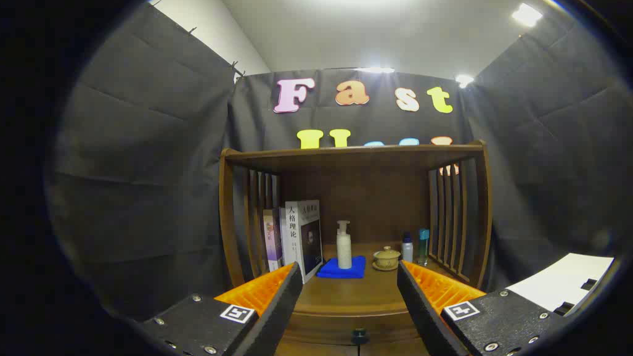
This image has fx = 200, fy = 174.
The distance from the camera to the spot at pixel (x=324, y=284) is 494 mm.
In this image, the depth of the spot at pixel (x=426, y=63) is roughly 2125 mm.
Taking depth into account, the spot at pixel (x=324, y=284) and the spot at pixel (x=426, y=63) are 3153 mm apart.
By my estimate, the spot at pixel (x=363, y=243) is 676 mm from the camera.
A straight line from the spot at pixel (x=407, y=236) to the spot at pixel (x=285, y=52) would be 2952 mm long.
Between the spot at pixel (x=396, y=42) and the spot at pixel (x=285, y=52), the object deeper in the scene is the spot at pixel (x=285, y=52).
